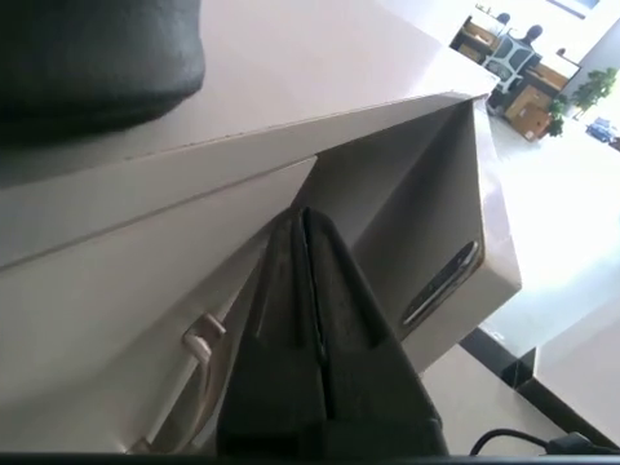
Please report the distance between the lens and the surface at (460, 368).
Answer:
1.47 m
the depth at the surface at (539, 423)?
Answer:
1.44 m
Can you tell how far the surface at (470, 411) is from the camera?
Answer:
1.34 m
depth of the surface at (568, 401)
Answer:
1.45 m
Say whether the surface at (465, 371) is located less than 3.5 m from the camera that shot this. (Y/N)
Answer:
Y
